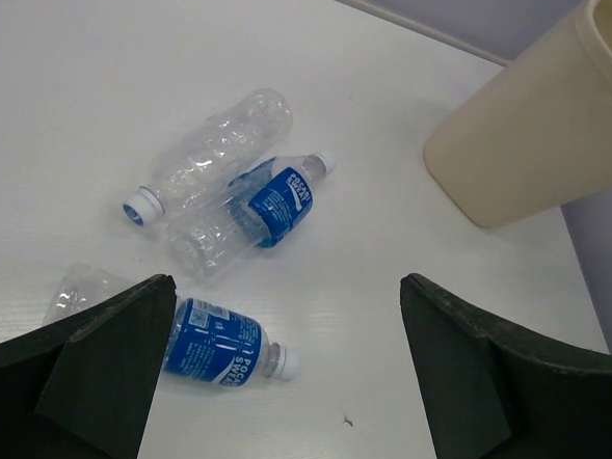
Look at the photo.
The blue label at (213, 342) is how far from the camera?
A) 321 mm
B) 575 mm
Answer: A) 321 mm
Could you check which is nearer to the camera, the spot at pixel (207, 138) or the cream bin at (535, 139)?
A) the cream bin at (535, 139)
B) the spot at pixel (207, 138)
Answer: B) the spot at pixel (207, 138)
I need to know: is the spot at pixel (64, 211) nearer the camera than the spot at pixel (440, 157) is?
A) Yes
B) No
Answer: A) Yes
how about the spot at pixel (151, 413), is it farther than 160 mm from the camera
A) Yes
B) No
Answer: A) Yes
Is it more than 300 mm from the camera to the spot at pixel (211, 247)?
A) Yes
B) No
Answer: A) Yes
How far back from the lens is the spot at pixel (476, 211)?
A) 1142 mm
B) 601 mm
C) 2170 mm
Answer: B) 601 mm
